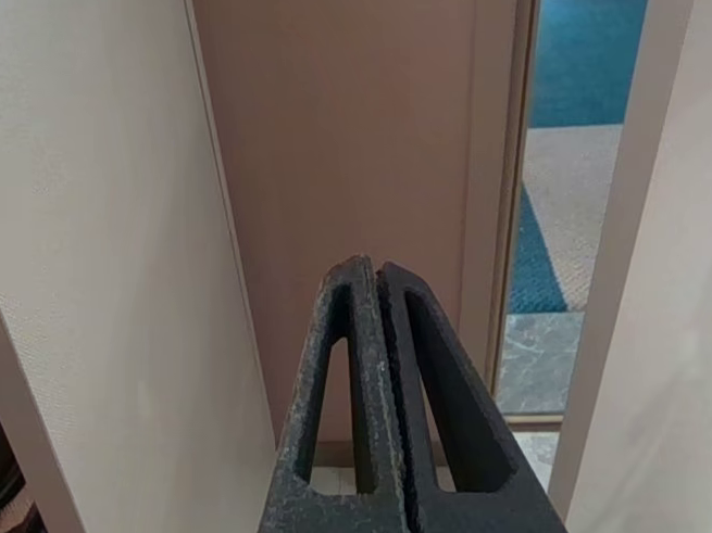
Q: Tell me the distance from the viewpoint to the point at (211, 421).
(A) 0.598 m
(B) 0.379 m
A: A
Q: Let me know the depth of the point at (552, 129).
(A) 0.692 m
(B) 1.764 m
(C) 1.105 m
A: B
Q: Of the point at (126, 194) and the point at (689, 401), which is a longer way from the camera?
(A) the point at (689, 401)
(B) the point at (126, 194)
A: A
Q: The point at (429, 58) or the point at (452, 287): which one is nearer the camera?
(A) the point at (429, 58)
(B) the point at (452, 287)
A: A
